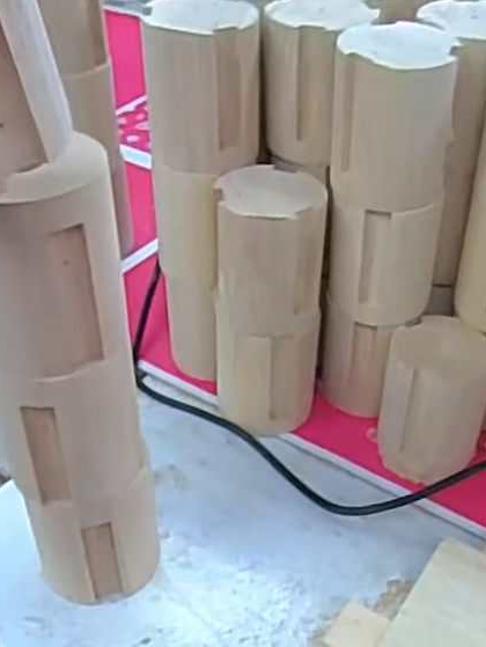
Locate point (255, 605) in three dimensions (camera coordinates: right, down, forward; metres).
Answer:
(0.008, 0.189, 0.531)

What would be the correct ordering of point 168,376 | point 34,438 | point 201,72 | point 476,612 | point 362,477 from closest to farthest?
point 34,438, point 476,612, point 201,72, point 362,477, point 168,376

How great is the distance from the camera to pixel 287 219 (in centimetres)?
54.5

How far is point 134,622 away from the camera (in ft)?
1.716

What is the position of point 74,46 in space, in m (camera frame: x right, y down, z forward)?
(-0.141, -0.233, 0.717)

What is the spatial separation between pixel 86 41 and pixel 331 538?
468mm

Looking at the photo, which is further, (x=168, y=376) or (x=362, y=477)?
(x=168, y=376)

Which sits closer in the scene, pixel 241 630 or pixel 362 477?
pixel 241 630

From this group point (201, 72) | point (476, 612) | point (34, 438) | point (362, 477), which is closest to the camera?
point (34, 438)

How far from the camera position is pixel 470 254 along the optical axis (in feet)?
1.947

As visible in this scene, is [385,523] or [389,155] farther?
[385,523]

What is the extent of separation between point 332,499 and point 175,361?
203 millimetres

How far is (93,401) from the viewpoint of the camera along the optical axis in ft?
1.424

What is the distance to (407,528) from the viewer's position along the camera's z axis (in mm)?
582

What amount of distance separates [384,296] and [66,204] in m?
0.295

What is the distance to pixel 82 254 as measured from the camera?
395 millimetres

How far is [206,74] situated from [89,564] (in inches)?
12.92

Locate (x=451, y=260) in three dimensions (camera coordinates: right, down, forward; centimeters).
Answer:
(16.4, -4.9, 63.0)

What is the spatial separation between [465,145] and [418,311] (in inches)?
5.10

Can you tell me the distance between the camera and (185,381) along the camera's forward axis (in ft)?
2.332

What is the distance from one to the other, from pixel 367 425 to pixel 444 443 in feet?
0.243

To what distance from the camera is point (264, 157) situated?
0.638m

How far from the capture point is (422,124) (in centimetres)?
52.2
